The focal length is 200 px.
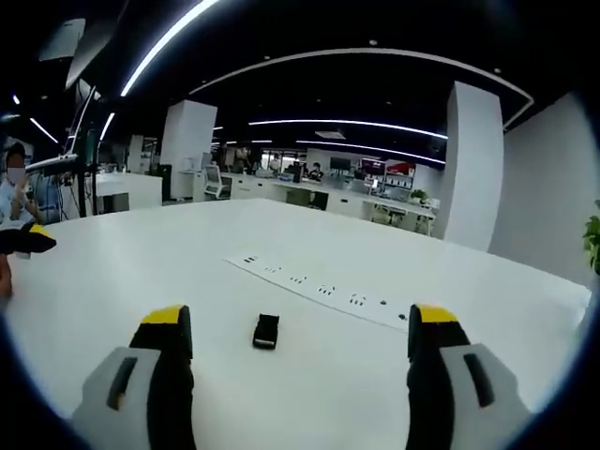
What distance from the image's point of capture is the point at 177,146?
12.239ft

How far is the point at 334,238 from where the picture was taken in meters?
0.482

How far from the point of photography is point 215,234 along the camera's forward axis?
0.393 m

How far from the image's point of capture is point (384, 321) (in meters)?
0.192

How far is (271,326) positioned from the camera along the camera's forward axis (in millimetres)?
164

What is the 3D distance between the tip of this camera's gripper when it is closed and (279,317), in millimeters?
78

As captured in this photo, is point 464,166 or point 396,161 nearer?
point 464,166

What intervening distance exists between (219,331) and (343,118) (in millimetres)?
4870

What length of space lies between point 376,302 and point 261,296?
0.146 m

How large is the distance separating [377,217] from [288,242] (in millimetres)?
3865

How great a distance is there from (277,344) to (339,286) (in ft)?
0.451

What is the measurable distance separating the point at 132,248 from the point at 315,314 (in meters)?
0.316

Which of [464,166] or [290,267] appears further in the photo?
[464,166]

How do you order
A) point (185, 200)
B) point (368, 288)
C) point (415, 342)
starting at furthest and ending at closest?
point (185, 200) > point (368, 288) > point (415, 342)

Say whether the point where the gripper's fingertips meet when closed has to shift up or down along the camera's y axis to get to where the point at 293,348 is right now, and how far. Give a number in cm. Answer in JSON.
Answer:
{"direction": "down", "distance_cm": 5.2}

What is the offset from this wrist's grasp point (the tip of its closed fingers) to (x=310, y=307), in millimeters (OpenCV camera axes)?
(1, 38, 84)

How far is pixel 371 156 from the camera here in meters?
4.708

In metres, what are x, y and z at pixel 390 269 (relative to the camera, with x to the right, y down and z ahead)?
(0.168, 0.083, 0.333)

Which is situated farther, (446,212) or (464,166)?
(446,212)

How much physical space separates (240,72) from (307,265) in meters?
3.880

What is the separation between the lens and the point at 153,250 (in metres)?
0.268

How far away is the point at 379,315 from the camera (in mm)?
202

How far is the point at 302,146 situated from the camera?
15.232 ft

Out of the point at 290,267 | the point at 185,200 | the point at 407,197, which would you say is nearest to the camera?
the point at 290,267

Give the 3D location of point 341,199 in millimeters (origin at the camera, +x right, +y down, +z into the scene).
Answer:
(471, -286, 2174)

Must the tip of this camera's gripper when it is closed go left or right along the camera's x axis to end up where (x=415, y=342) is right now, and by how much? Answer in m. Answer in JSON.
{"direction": "right", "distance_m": 0.047}

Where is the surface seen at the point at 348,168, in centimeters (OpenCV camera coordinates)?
(117.4, -136.3, 455.0)
